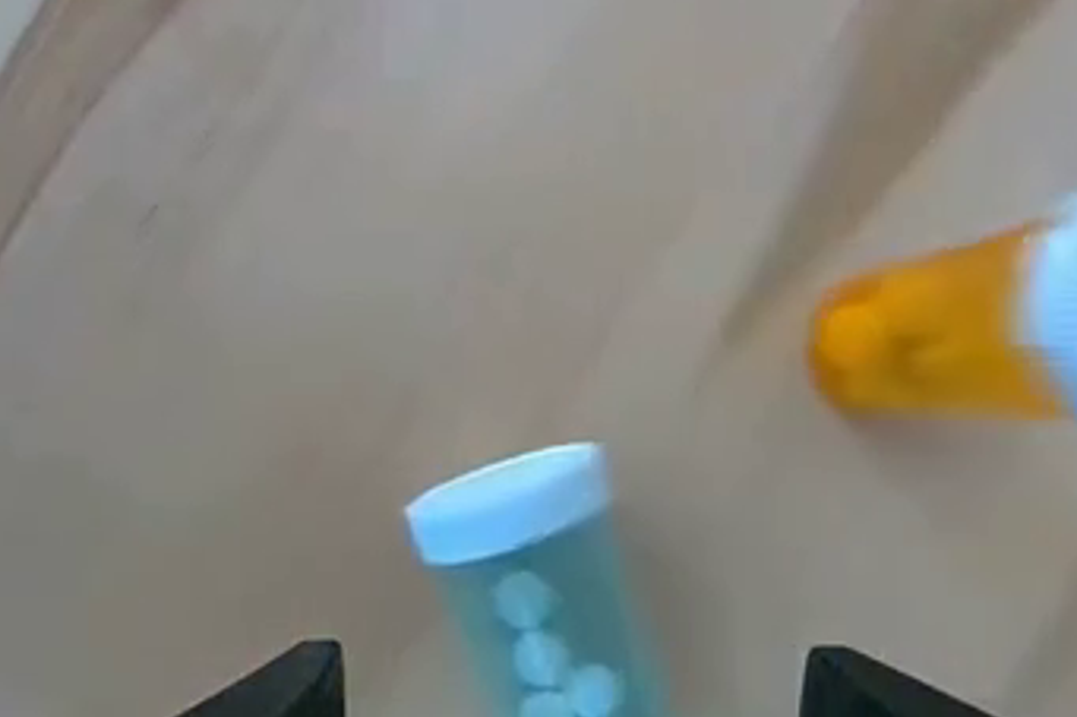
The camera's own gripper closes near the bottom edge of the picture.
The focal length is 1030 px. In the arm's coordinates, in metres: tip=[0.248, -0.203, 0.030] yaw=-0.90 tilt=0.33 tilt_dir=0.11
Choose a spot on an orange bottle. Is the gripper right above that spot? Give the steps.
Orange bottle: at (1062, 301)
Spot straight below the gripper: (529, 637)
Error right in the image ≈ 0.041 m
Error up in the image ≈ 0.040 m
Image right, in the arm's axes = (cos(yaw), sin(yaw)) = (cos(-0.90), sin(-0.90)) = (0.622, -0.783)
Image up, in the arm's axes = (-sin(yaw), cos(yaw)) = (0.783, 0.622)
Move = error right × image right + error up × image up = 0.041 × (0.622, -0.783) + 0.040 × (0.783, 0.622) = (0.057, -0.007) m
Target = tip + move = (0.248, -0.203) + (0.057, -0.007) = (0.305, -0.210) m
Distance to move = √(0.057² + (-0.007)²) = 0.057 m
Lined up (within 0.02 m)? 0.057 ≥ 0.02, so no
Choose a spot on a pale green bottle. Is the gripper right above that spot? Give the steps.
Pale green bottle: at (570, 699)
Spot straight below the gripper: (529, 637)
Error right in the image ≈ 0.005 m
Error up in the image ≈ -0.009 m
Image right, in the arm's axes = (cos(yaw), sin(yaw)) = (cos(-0.90), sin(-0.90)) = (0.622, -0.783)
Image up, in the arm's axes = (-sin(yaw), cos(yaw)) = (0.783, 0.622)
Move = error right × image right + error up × image up = 0.005 × (0.622, -0.783) + (-0.009) × (0.783, 0.622) = (-0.004, -0.010) m
Target = tip + move = (0.248, -0.203) + (-0.004, -0.010) = (0.244, -0.213) m
Distance to move = √((-0.004)² + (-0.010)²) = 0.011 m
Lined up (within 0.02 m)? 0.011 < 0.02, so yes
